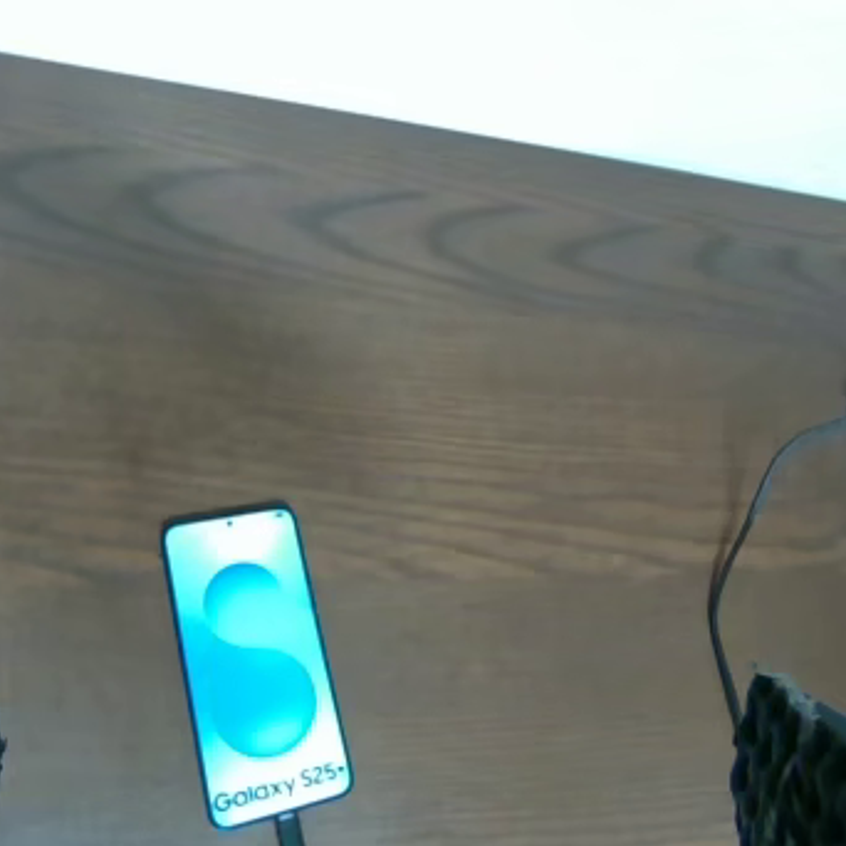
Input: Does the phone fit in 20 cm of space side to side?
Output: yes
Input: Compute the real length of the phone.
Output: 16.0 cm
Input: I'd like the distance from the camera to the phone.
Output: 42.3 cm
